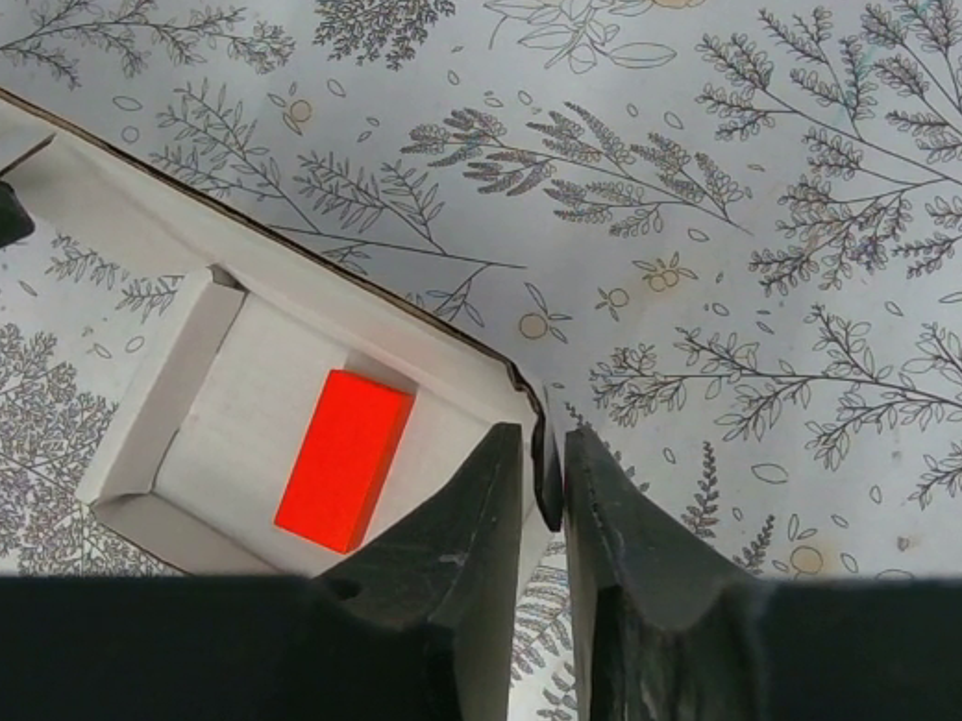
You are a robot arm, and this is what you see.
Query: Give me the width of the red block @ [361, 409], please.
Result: About 2.7 cm.
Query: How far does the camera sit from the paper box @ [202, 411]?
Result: About 26.0 cm.
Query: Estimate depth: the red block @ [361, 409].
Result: About 23.9 cm.
